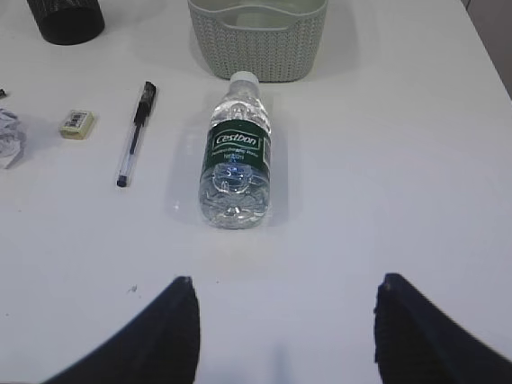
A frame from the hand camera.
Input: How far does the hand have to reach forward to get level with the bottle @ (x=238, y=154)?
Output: 10 inches
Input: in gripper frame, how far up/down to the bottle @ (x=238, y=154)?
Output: down: 2 inches
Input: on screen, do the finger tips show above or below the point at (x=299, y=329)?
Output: above
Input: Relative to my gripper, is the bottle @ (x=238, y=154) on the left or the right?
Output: left
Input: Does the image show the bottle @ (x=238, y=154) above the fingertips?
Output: yes
